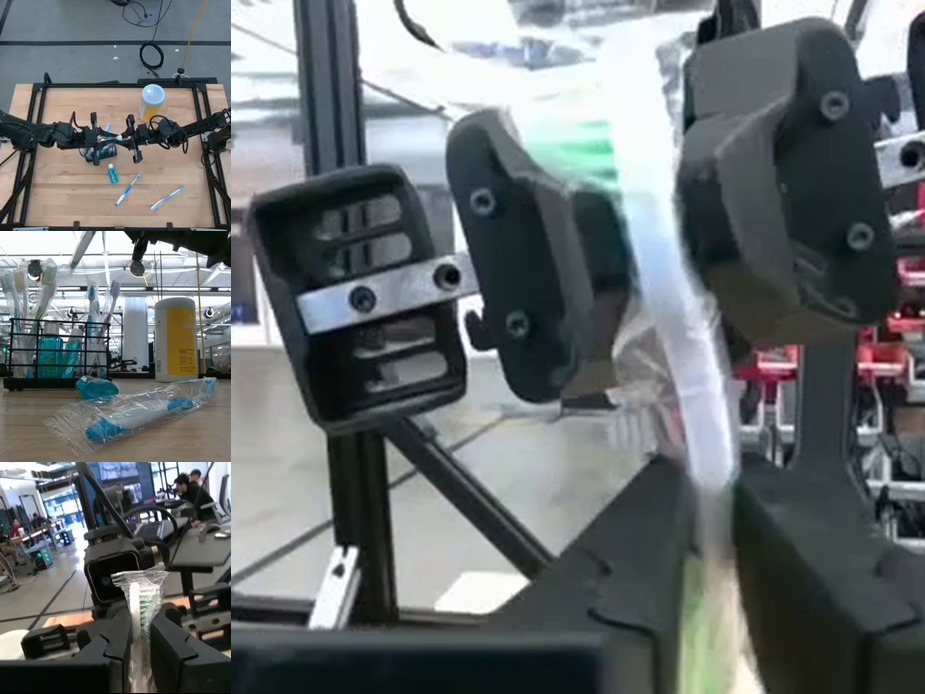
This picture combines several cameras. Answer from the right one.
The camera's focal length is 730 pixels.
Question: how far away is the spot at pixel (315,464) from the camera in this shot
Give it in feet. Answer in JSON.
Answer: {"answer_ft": 13.0}

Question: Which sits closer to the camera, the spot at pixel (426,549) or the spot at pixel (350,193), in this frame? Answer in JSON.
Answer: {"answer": "spot at pixel (350,193)"}

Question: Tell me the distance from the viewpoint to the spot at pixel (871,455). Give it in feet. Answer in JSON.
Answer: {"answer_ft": 6.4}

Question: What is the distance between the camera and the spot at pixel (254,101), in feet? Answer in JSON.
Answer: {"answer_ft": 15.3}

